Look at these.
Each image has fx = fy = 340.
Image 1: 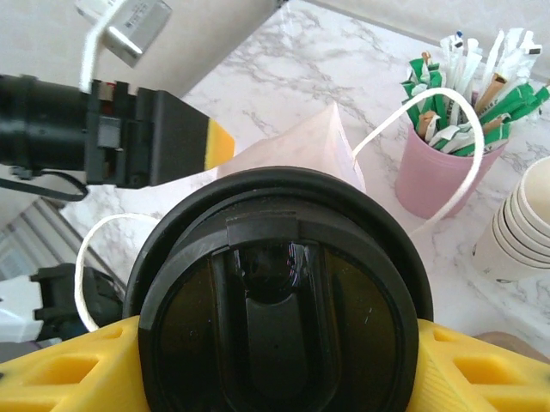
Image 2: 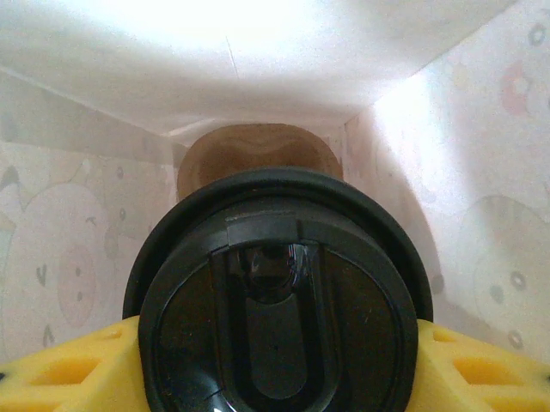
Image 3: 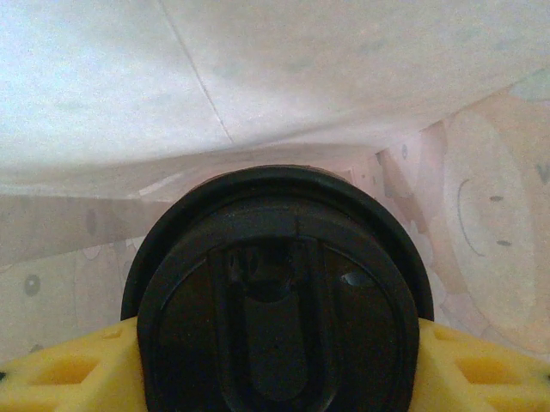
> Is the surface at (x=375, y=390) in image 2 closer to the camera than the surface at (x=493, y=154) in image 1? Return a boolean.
true
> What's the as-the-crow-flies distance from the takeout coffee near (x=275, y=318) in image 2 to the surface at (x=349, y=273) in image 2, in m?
roughly 0.020 m
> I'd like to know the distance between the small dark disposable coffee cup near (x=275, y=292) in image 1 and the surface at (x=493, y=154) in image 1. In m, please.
roughly 0.388 m
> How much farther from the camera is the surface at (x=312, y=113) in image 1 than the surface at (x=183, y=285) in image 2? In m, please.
0.558 m
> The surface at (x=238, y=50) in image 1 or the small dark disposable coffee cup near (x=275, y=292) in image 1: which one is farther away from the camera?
the surface at (x=238, y=50) in image 1
